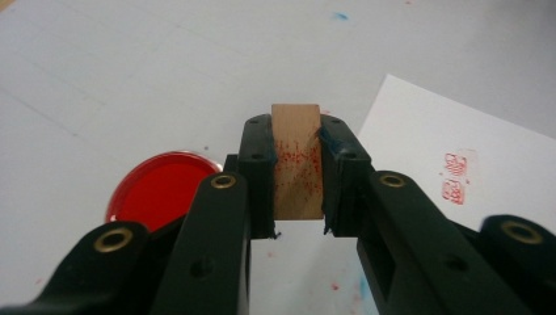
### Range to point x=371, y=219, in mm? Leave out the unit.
78

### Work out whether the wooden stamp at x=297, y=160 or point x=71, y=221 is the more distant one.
point x=71, y=221

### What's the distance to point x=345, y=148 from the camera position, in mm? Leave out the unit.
86

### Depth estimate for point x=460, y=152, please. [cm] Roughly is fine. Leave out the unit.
19

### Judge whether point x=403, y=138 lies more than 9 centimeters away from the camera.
yes

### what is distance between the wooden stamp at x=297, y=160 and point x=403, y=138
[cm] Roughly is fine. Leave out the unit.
12

